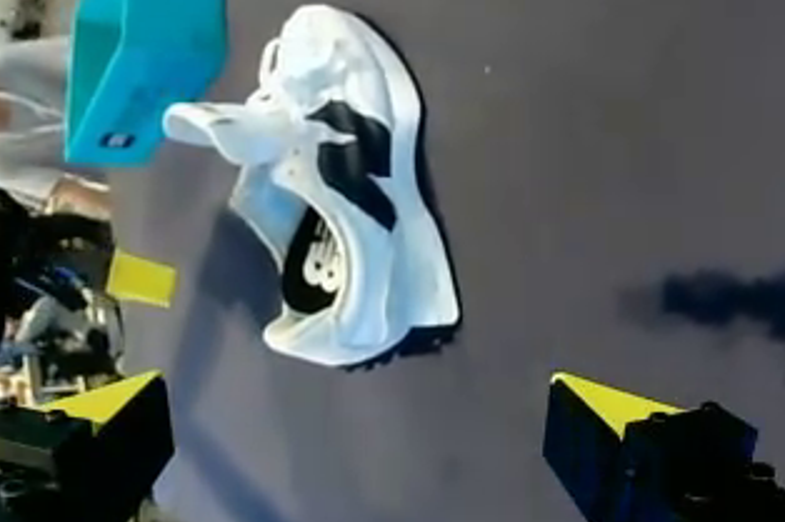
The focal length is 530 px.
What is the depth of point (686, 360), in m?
0.230
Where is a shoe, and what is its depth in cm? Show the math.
Position in the image: (321, 141)
Endpoints: (265, 56), (402, 339)
Size in pixels = √((402 - 265)² + (339 - 56)²) = 314 px
True size ≈ 21.9 cm
Depth = focal length × true size / size in pixels = 530 × 21.9 / 314 = 37.0 cm
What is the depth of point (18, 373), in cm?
429.4
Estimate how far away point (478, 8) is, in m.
0.344
